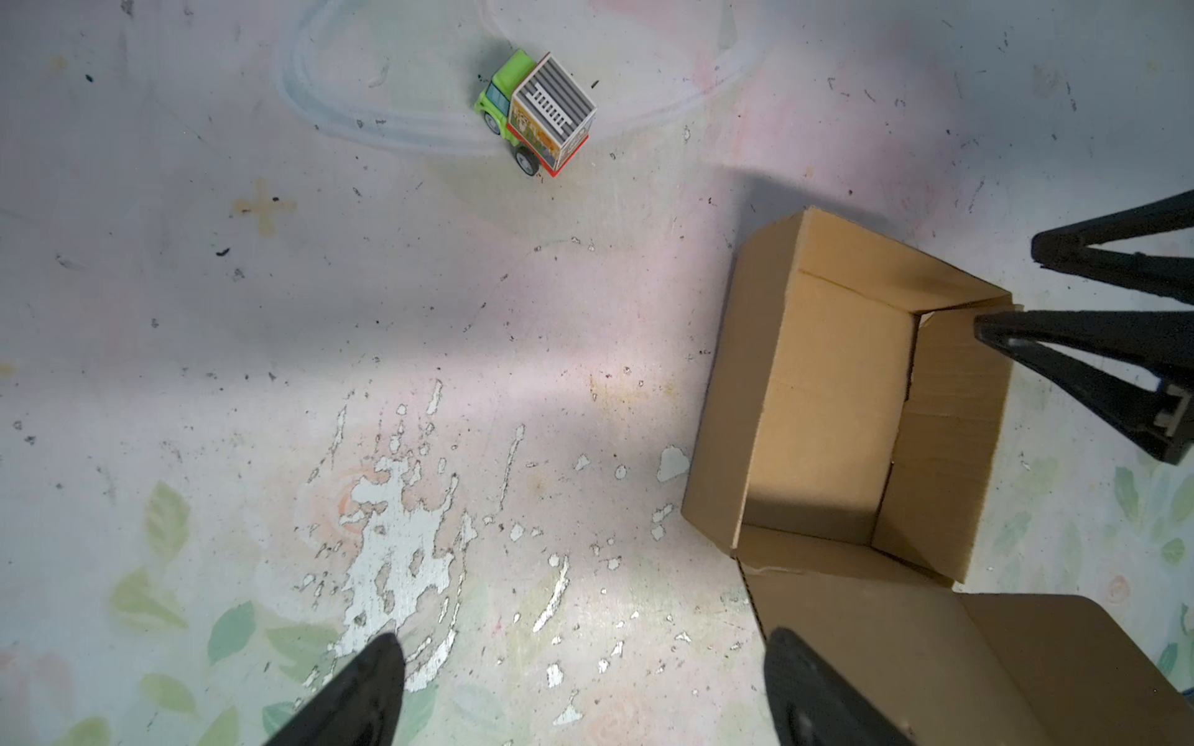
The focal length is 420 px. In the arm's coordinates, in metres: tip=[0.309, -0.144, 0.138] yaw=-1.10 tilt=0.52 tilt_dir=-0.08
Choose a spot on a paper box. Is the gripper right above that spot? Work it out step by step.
Paper box: at (847, 436)
Going straight down, the gripper lands at: (505, 503)
Error right in the picture ~ 0.222 m
Error up in the picture ~ 0.026 m
Picture right, in the arm's axes = (cos(yaw), sin(yaw)) = (cos(-1.10), sin(-1.10)) = (0.454, -0.891)
Picture up, in the arm's axes = (-sin(yaw), cos(yaw)) = (0.891, 0.454)
Move = error right * picture right + error up * picture up = 0.222 * (0.454, -0.891) + 0.026 * (0.891, 0.454) = (0.124, -0.186) m
Goal = tip + move = (0.309, -0.144) + (0.124, -0.186) = (0.433, -0.330) m
Distance to move = sqrt(0.124**2 + (-0.186)**2) = 0.224 m
Lined up (within 0.02 m)? 0.224 >= 0.02, so no
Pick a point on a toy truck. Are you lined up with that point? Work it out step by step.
Toy truck: at (532, 104)
Going straight down, the gripper lands at: (505, 503)
Error right in the picture ~ 0.009 m
Error up in the picture ~ 0.170 m
Picture right, in the arm's axes = (cos(yaw), sin(yaw)) = (cos(-1.10), sin(-1.10)) = (0.454, -0.891)
Picture up, in the arm's axes = (-sin(yaw), cos(yaw)) = (0.891, 0.454)
Move = error right * picture right + error up * picture up = 0.009 * (0.454, -0.891) + 0.170 * (0.891, 0.454) = (0.156, 0.069) m
Goal = tip + move = (0.309, -0.144) + (0.156, 0.069) = (0.465, -0.075) m
Distance to move = sqrt(0.156**2 + 0.069**2) = 0.171 m
Lined up (within 0.02 m)? 0.171 >= 0.02, so no
